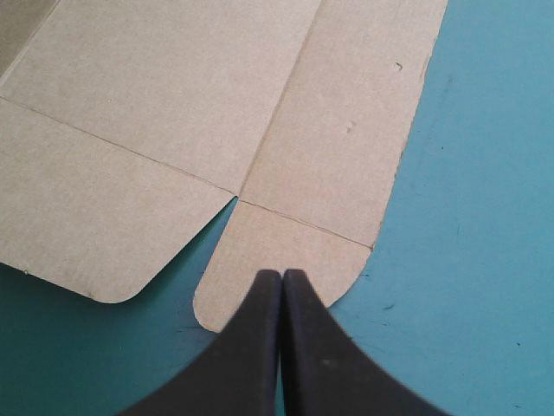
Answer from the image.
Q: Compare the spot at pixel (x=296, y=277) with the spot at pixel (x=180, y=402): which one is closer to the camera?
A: the spot at pixel (x=180, y=402)
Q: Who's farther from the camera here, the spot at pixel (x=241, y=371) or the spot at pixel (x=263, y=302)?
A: the spot at pixel (x=263, y=302)
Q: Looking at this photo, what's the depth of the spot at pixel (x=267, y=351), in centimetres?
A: 7.9 centimeters
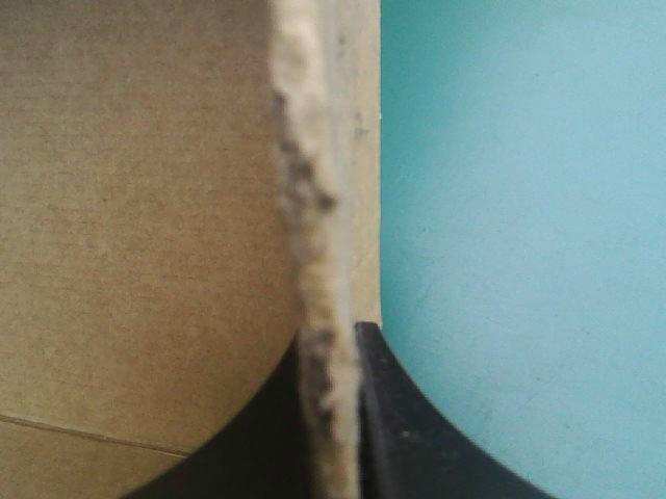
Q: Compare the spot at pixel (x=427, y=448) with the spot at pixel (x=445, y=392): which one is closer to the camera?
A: the spot at pixel (x=427, y=448)
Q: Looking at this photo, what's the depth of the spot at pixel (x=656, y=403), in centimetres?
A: 29.1 centimeters
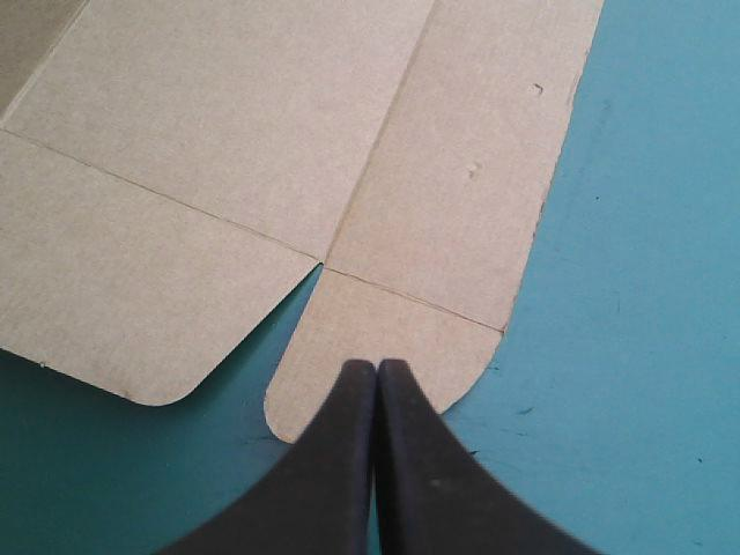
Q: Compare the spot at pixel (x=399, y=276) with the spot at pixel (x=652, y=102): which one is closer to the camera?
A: the spot at pixel (x=399, y=276)
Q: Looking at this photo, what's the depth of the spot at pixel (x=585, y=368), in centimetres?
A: 26.3 centimeters
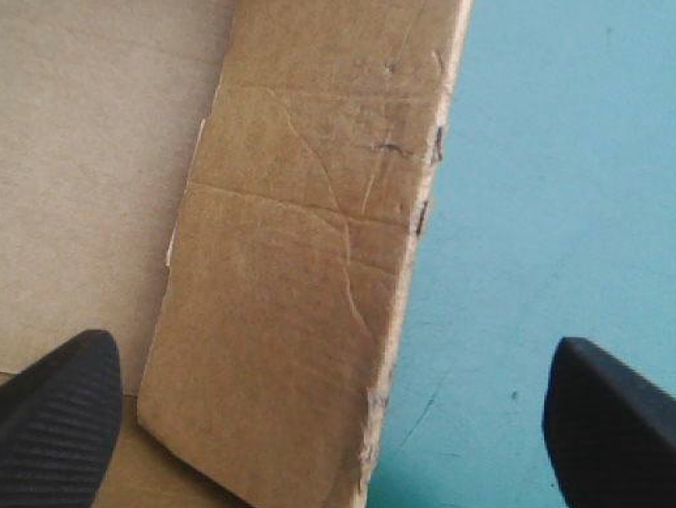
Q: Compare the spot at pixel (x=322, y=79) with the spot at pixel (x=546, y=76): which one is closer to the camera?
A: the spot at pixel (x=322, y=79)
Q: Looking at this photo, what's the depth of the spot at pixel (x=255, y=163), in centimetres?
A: 22.5 centimeters
